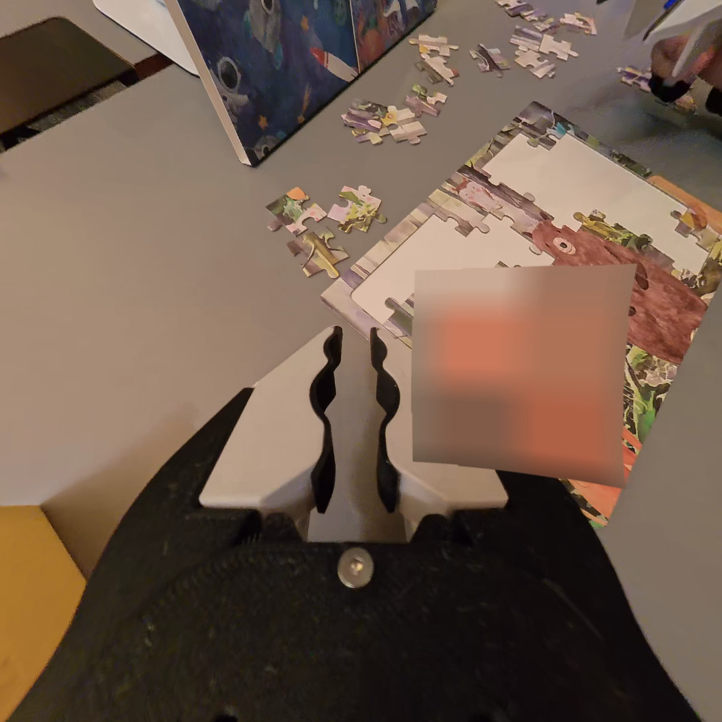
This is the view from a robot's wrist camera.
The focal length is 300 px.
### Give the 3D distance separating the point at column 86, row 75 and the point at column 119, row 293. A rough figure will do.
21 centimetres

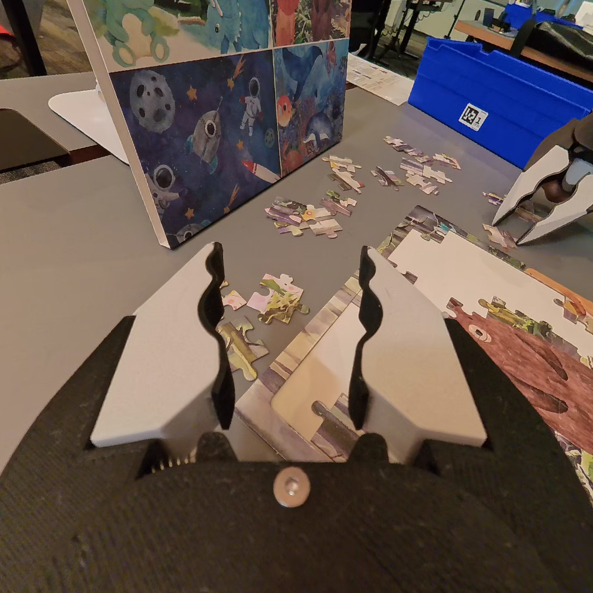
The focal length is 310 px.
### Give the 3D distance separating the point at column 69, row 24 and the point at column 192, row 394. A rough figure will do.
345 centimetres

